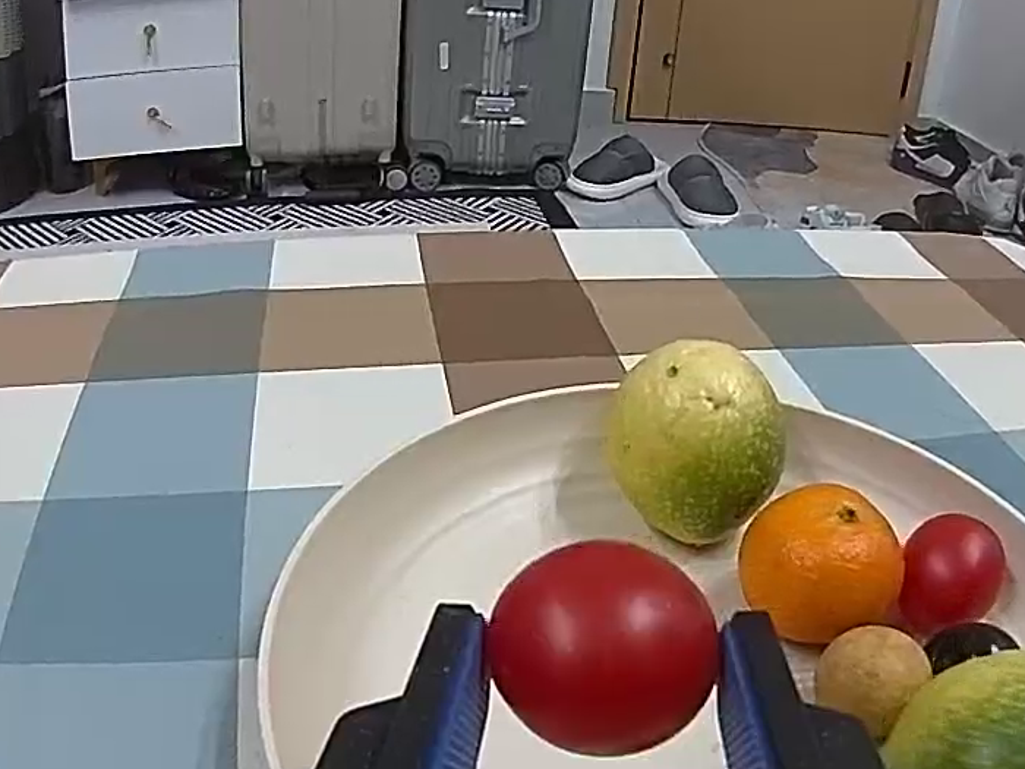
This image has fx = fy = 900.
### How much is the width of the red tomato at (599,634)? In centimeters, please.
~3.0 cm

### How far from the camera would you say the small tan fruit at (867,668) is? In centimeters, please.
~18.1 cm

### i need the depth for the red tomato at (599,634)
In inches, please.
~4.3 in

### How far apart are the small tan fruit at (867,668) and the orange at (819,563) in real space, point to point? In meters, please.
~0.028 m

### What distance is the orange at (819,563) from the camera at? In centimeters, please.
~19.9 cm

